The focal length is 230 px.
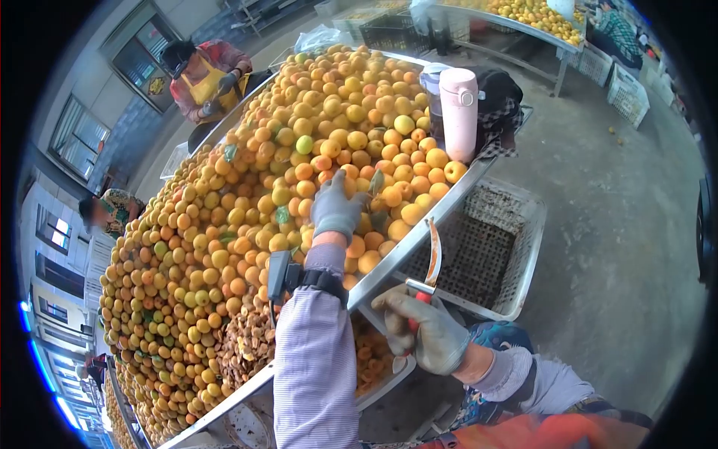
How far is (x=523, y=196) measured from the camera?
53.1 cm

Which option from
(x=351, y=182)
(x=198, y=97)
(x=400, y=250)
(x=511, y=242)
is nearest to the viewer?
(x=400, y=250)

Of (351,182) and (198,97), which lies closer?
(351,182)

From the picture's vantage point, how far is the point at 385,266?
0.381m

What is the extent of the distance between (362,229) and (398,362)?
24.8 cm

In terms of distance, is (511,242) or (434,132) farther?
(511,242)

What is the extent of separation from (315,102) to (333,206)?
38.7 centimetres

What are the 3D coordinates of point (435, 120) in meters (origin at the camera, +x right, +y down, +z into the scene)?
(0.149, -0.236, 0.433)

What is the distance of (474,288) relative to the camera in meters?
0.719

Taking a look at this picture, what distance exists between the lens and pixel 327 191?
1.233ft

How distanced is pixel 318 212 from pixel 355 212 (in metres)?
0.062

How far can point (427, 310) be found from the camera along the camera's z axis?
22.6cm

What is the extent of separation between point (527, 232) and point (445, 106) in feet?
1.573

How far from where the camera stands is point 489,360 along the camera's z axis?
215 mm

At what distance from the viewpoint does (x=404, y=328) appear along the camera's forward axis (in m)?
0.254

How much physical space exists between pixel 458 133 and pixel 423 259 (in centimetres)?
53.2

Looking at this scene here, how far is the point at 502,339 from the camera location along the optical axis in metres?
0.291

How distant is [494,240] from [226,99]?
4.798 ft

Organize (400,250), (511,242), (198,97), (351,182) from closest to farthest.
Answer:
1. (400,250)
2. (351,182)
3. (511,242)
4. (198,97)

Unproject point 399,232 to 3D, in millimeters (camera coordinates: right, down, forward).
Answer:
(60, 1, 409)

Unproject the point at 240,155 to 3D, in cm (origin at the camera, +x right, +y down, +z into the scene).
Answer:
(-33.8, -20.6, 53.0)

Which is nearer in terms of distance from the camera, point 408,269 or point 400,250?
point 400,250

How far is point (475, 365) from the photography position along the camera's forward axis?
0.214 metres
